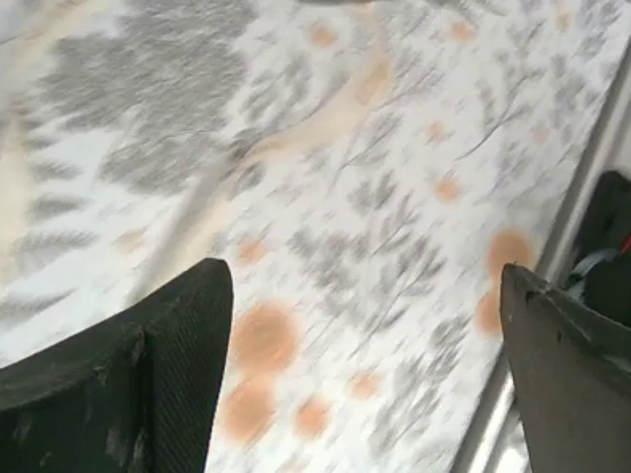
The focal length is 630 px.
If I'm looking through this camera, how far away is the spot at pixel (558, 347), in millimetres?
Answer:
100 mm
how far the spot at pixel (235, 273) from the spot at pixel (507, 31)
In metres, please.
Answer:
0.267 m
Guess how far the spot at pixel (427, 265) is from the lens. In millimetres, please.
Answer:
409 mm
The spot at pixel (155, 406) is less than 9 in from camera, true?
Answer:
yes
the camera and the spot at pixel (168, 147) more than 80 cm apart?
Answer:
no
